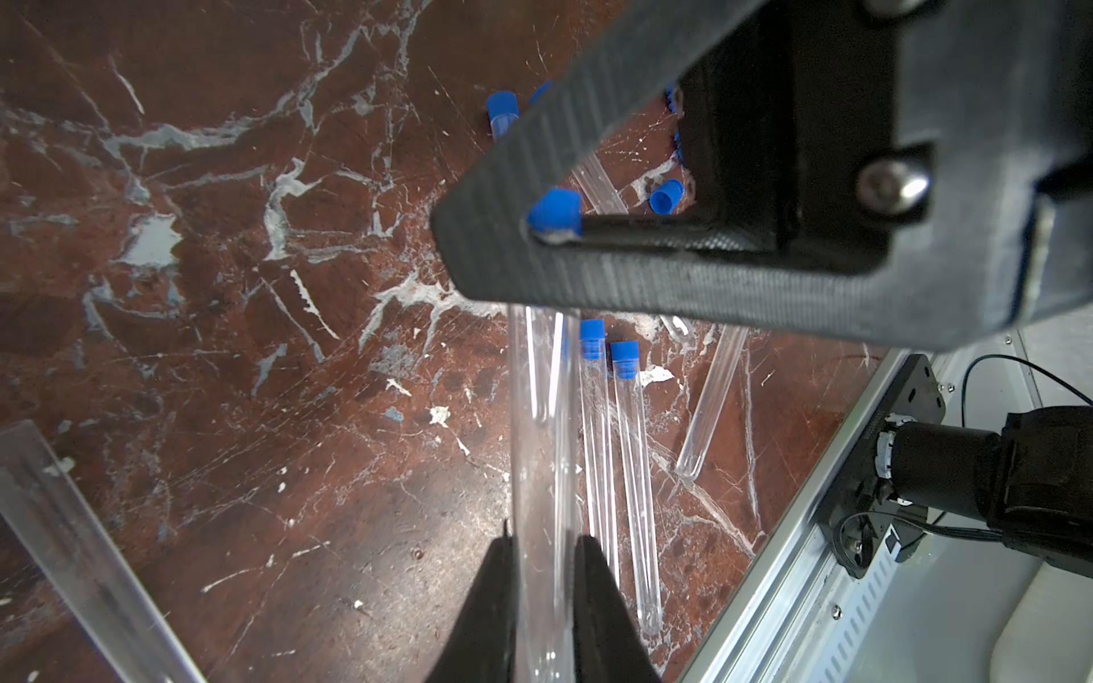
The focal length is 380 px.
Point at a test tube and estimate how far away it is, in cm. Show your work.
Location: (624, 349)
Edge pixels: (624, 342), (651, 636)
Apparent size = sqrt((651 - 624)^2 + (636 - 342)^2) = 295 px
Real size: about 16.7 cm
Depth = focal length * real size / apparent size = 380 * 16.7 / 295 = 21.5 cm
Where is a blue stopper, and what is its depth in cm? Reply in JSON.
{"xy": [666, 195], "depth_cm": 23.5}
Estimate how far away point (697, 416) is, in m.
0.252
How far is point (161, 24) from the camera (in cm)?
14.6
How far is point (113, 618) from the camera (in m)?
0.135
